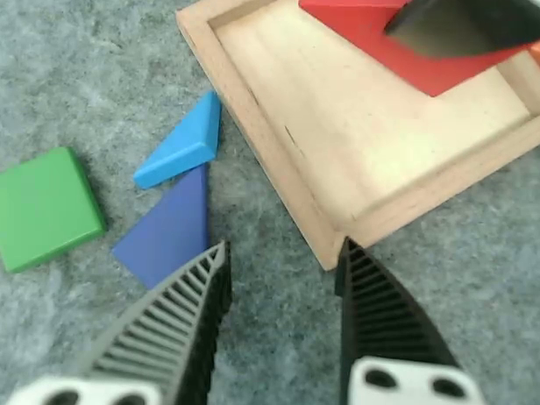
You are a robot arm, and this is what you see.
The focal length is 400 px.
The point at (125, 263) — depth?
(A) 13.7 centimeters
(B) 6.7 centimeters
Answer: A
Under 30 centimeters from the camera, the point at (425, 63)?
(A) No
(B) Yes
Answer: B
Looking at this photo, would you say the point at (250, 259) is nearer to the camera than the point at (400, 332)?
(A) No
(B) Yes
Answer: A
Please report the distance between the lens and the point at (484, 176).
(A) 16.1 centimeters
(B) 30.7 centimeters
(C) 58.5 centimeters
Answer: A
